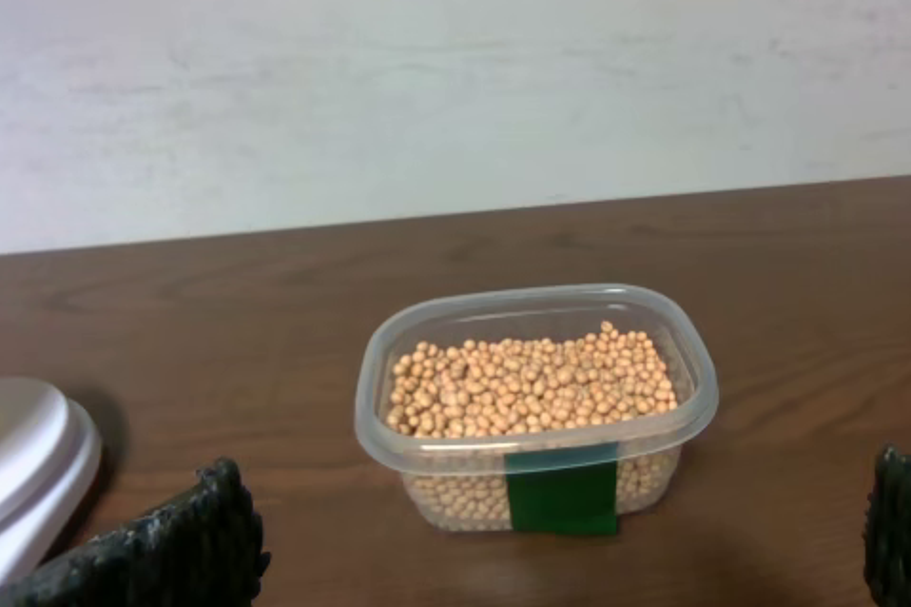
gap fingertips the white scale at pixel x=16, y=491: 0.31 m
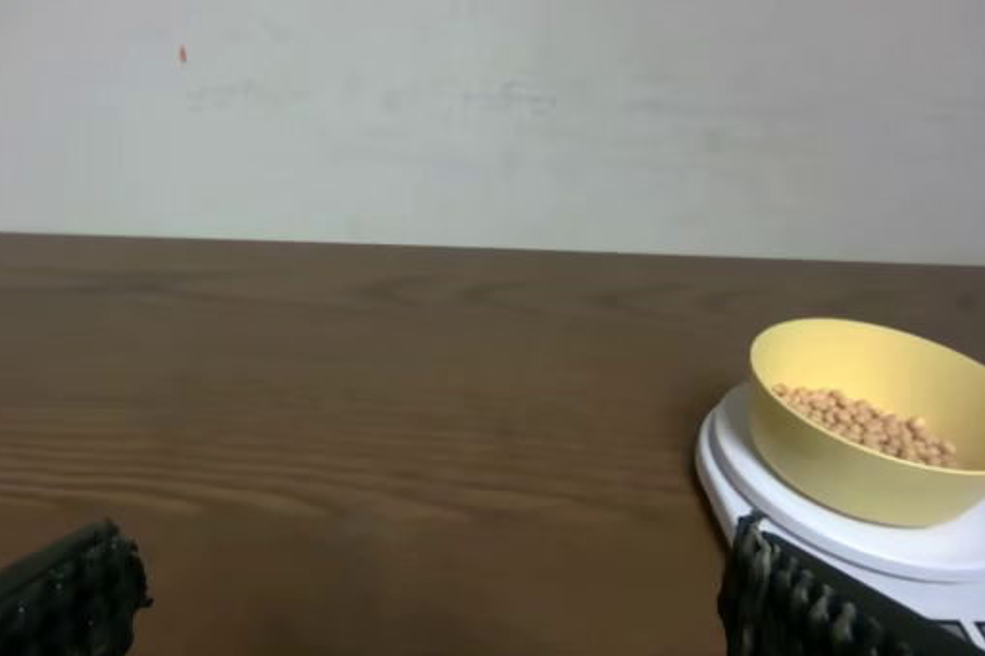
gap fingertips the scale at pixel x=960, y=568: 0.28 m
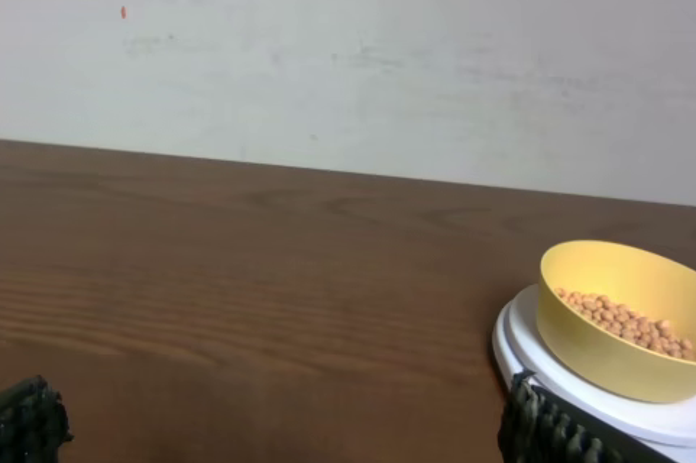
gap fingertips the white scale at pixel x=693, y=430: 0.29 m
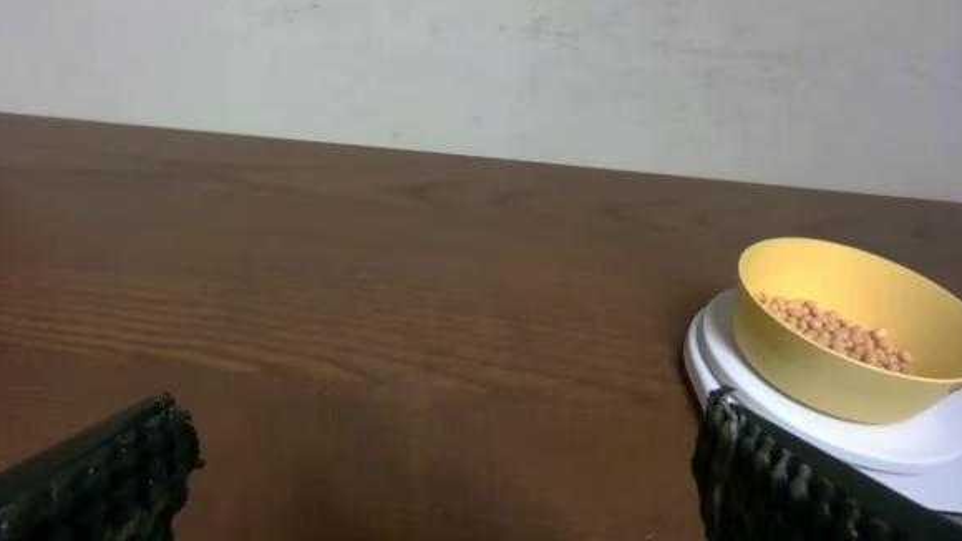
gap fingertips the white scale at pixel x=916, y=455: 0.29 m
